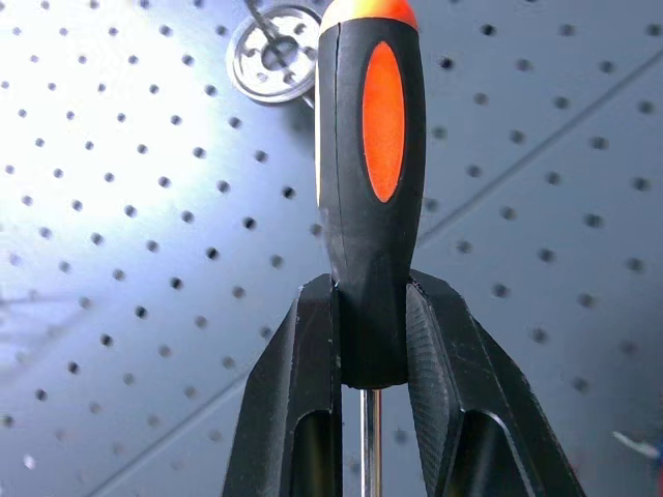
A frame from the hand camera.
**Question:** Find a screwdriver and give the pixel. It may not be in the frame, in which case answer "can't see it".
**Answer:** column 370, row 186

